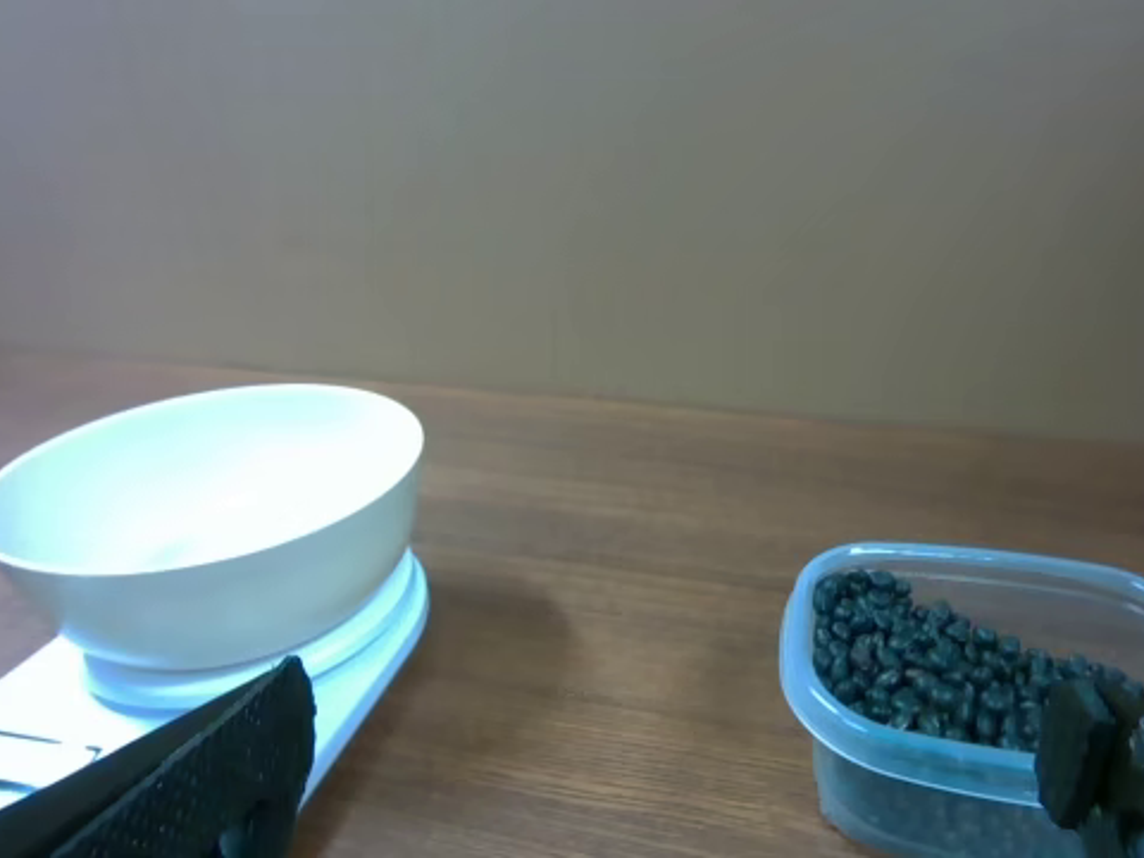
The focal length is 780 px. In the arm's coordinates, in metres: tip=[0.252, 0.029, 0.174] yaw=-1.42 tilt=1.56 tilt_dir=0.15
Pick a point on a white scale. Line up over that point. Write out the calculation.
White scale: at (70, 704)
Spot straight below the gripper: below the image
Gap right in the image ≈ -0.244 m
Gap up in the image ≈ 0.157 m
Image right, in the arm's axes = (cos(yaw), sin(yaw)) = (cos(-1.42), sin(-1.42)) = (0.150, -0.989)
Image up, in the arm's axes = (-sin(yaw), cos(yaw)) = (0.989, 0.150)
Move = gap right · image right + gap up · image up = -0.244 · (0.150, -0.989) + 0.157 · (0.989, 0.150) = (0.119, 0.265) m
Goal = tip + move = (0.252, 0.029) + (0.119, 0.265) = (0.371, 0.294) m
Length of the move = √(0.119² + 0.265²) = 0.290 m
Lined up before the move (within 0.02 m)? 0.290 ≥ 0.02, so no
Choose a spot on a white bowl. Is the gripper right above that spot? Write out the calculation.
White bowl: at (199, 525)
Spot straight below the gripper: below the image
Gap right in the image ≈ -0.242 m
Gap up in the image ≈ 0.252 m
Image right, in the arm's axes = (cos(yaw), sin(yaw)) = (cos(-1.42), sin(-1.42)) = (0.150, -0.989)
Image up, in the arm's axes = (-sin(yaw), cos(yaw)) = (0.989, 0.150)
Move = gap right · image right + gap up · image up = -0.242 · (0.150, -0.989) + 0.252 · (0.989, 0.150) = (0.213, 0.277) m
Goal = tip + move = (0.252, 0.029) + (0.213, 0.277) = (0.465, 0.306) m
Length of the move = √(0.213² + 0.277²) = 0.349 m
Lined up (within 0.02 m)? 0.349 ≥ 0.02, so no
